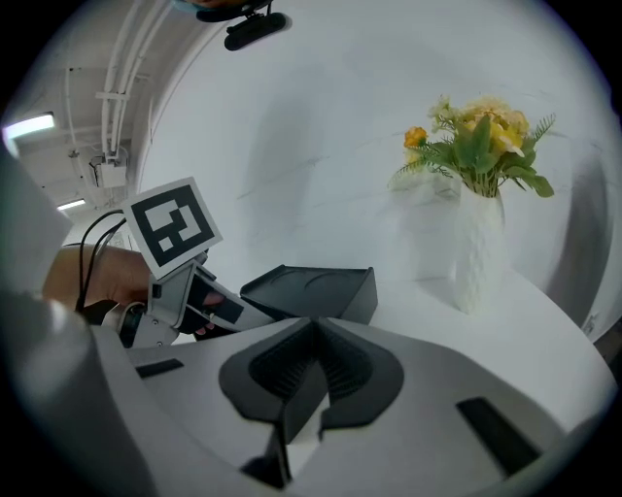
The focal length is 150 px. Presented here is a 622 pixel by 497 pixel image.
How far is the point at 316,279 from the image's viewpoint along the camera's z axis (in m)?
0.285

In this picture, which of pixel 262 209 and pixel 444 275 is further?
pixel 262 209

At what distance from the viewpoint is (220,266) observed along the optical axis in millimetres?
626

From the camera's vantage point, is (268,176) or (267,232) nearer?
(268,176)

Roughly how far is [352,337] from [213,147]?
0.699 metres

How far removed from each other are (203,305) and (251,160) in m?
0.420

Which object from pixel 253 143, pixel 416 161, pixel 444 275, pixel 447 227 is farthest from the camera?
pixel 253 143

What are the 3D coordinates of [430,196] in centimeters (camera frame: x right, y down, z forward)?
(22.6, -9.7, 23.6)

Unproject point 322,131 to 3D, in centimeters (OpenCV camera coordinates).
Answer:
(1.8, -25.9, 28.3)

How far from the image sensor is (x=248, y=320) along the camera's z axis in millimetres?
142

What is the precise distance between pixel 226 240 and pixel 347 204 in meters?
0.484

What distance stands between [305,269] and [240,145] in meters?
0.433

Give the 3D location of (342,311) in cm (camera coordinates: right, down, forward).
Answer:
(3.3, 7.6, 16.2)

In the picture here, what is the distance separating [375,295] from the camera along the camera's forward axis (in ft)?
0.805

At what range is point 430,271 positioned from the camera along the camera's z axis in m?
0.272

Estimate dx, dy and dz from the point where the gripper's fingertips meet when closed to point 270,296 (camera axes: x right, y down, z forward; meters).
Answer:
(-0.074, 0.041, 0.153)

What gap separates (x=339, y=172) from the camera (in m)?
0.298

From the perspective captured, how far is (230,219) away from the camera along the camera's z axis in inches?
19.44

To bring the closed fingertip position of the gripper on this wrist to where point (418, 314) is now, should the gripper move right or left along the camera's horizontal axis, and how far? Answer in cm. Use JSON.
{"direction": "right", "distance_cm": 19.3}

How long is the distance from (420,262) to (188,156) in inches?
40.17

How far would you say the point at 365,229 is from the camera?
0.310 meters

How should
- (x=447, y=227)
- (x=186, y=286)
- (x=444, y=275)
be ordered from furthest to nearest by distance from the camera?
(x=444, y=275)
(x=447, y=227)
(x=186, y=286)

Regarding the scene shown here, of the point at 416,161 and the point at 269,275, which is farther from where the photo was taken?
the point at 269,275

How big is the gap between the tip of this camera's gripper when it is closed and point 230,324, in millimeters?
88

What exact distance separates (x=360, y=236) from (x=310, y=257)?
143mm

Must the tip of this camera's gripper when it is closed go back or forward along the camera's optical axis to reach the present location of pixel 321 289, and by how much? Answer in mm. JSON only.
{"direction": "forward", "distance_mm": 136}

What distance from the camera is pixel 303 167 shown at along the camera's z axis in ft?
1.074
